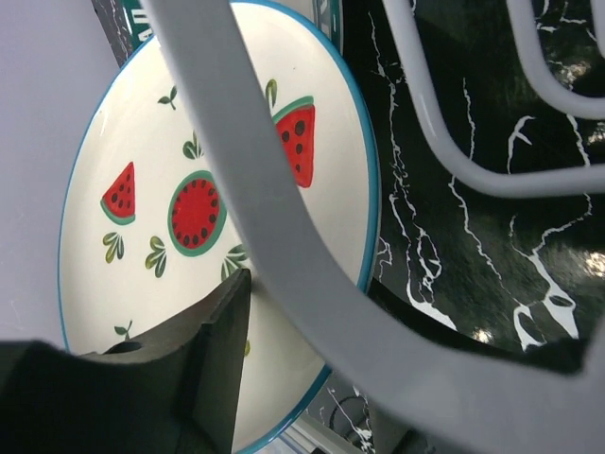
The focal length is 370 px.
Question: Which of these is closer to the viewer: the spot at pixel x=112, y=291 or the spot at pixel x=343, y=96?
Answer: the spot at pixel x=343, y=96

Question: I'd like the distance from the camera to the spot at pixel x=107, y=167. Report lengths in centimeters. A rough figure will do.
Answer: 22 centimetres

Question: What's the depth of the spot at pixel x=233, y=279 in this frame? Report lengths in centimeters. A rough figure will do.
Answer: 13 centimetres

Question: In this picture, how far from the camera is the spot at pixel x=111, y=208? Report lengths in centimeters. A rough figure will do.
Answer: 22 centimetres

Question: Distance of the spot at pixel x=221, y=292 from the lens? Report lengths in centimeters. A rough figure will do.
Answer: 12 centimetres

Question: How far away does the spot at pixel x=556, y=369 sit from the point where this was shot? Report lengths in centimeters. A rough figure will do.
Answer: 3 centimetres

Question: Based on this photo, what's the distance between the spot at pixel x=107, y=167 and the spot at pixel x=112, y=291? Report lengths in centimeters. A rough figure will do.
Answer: 7 centimetres

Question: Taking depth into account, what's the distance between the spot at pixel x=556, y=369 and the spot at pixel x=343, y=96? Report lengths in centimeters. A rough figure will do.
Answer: 11 centimetres

